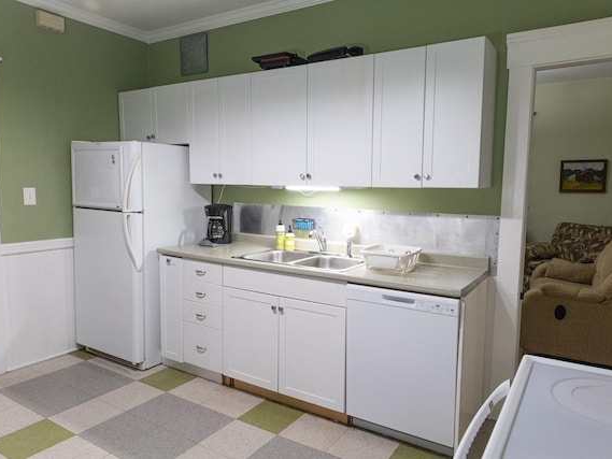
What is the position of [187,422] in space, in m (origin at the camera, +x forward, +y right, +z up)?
(2.66, -0.68, -1.11)

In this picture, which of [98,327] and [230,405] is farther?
[98,327]

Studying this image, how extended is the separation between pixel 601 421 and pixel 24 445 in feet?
8.66

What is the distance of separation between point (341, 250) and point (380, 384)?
1.03 metres

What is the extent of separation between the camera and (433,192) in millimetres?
2852

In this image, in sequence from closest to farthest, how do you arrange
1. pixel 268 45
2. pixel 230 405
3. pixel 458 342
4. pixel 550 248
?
pixel 458 342 → pixel 230 405 → pixel 268 45 → pixel 550 248

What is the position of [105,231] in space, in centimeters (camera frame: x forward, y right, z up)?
(338, -145, -2)

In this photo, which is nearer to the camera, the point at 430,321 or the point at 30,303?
the point at 430,321

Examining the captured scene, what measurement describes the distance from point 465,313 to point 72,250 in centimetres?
298

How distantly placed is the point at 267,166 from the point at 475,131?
1.35 metres

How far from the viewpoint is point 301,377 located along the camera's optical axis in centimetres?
272

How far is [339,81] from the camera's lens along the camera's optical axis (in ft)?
8.99

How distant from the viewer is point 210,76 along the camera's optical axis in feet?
12.3

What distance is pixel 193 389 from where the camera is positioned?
3086 millimetres

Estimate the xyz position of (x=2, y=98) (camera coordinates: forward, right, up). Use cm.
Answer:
(319, -207, 90)

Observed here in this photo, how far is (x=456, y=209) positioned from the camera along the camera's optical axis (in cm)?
278

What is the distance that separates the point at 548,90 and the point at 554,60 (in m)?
4.36

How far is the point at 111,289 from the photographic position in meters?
3.41

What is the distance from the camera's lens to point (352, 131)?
8.92 feet

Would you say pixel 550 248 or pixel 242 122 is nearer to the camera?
pixel 242 122

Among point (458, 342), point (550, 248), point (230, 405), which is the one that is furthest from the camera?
point (550, 248)

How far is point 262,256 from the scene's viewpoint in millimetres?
3231

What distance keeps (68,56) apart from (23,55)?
33 centimetres
